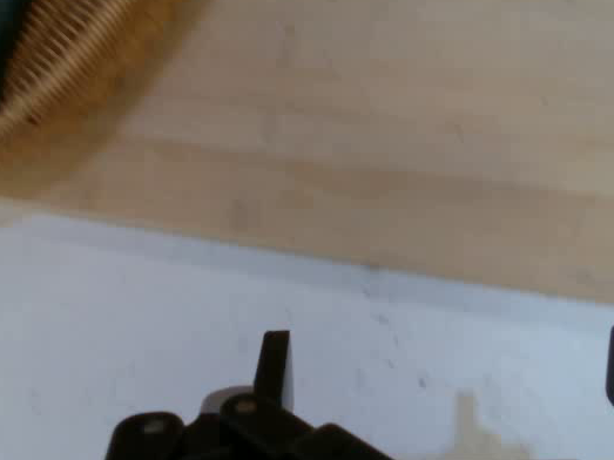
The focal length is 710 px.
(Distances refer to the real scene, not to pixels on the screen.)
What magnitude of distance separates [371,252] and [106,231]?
0.146 metres

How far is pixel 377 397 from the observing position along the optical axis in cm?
34.4

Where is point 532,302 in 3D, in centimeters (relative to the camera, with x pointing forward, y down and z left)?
(34.1, 3.5, -10.8)

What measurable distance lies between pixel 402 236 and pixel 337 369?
2.92 inches

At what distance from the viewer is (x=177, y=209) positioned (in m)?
0.386

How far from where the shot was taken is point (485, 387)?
33.6cm

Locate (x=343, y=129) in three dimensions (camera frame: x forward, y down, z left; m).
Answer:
(0.378, -0.054, -0.019)

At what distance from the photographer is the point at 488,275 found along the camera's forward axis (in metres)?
0.348

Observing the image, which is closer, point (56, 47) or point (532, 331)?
point (532, 331)

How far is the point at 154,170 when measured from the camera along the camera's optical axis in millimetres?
393

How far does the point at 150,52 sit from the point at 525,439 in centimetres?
27.8

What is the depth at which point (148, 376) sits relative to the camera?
36.8 centimetres

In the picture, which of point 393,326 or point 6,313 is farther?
point 6,313

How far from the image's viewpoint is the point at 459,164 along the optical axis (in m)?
0.362

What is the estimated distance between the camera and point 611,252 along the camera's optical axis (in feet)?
1.113

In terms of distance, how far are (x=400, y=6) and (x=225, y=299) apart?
18.4 cm

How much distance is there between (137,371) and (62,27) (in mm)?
192

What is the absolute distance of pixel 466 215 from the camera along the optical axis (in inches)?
14.02

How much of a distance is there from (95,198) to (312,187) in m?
0.122

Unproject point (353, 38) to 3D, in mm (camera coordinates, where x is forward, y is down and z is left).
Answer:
(386, -105, -26)
